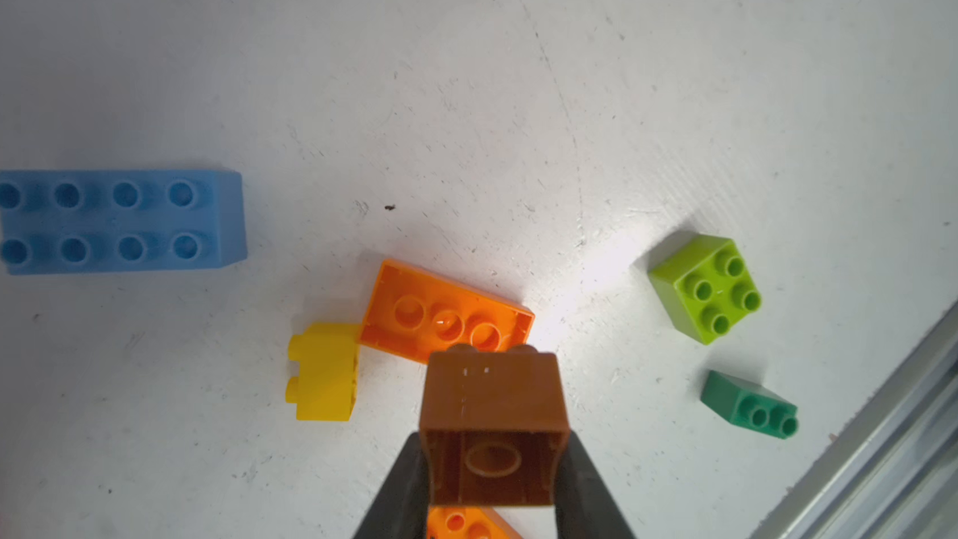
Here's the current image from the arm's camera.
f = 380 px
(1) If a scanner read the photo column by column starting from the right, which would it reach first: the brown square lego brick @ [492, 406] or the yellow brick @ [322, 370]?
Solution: The brown square lego brick
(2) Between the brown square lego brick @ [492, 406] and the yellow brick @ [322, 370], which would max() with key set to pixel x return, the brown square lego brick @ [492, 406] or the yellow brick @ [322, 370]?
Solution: The brown square lego brick
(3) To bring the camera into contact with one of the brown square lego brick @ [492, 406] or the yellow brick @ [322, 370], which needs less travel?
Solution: The brown square lego brick
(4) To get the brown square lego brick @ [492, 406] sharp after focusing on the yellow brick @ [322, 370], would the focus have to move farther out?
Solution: No
